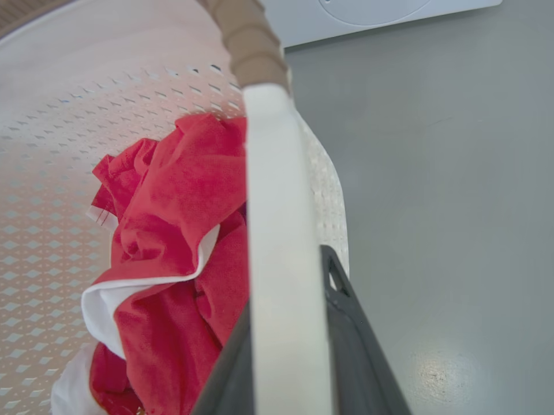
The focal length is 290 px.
Comparing the spot at [544, 196] and the spot at [440, 73], the smaller distance from the camera belongs to the spot at [544, 196].
The spot at [460, 19] and the spot at [508, 88] sit about 5 cm from each other.
Going straight from the spot at [440, 73] to the spot at [544, 196] covers 9 cm.
The distance of the spot at [519, 139] from the spot at [473, 271] is about 8 cm.
The distance between the lens and the spot at [519, 139] is 15 cm.
